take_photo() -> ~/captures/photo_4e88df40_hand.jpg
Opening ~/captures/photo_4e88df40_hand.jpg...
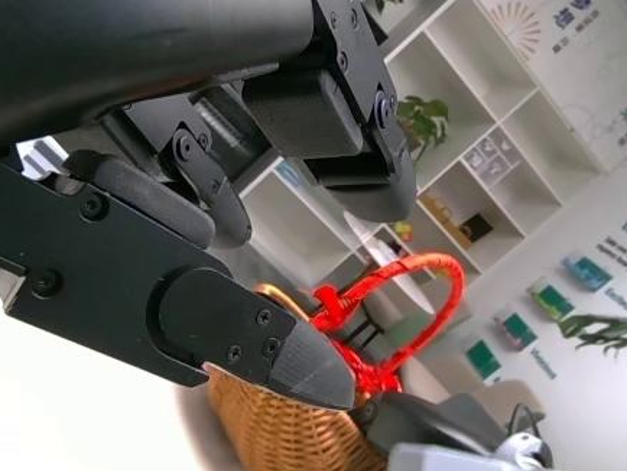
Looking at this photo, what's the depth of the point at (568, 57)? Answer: Looks like 3.49 metres.
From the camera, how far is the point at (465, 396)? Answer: 2.77 metres, roughly.
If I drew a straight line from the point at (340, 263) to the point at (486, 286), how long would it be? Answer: Around 1.00 metres.
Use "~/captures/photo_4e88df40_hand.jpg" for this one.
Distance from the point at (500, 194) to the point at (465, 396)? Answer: roughly 1.71 metres
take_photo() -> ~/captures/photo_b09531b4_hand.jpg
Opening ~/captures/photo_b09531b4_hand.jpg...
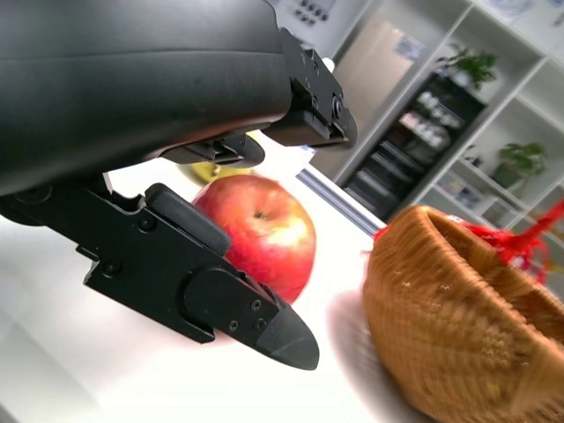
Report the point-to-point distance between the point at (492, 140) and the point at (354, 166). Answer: About 1.28 metres apart.
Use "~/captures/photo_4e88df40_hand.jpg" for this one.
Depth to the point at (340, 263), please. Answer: Estimated at 3.88 metres.
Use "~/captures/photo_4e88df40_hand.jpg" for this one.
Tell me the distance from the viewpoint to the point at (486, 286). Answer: It's roughly 3.91 metres from the lens.
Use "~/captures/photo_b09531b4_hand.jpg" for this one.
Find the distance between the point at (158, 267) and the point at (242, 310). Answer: Around 0.03 metres.
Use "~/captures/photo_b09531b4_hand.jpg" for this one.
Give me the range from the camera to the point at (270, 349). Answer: Depth: 0.11 metres.
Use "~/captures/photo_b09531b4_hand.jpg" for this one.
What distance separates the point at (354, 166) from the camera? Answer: Close to 3.57 metres.
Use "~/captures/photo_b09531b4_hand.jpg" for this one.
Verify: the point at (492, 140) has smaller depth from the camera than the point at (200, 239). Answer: No.
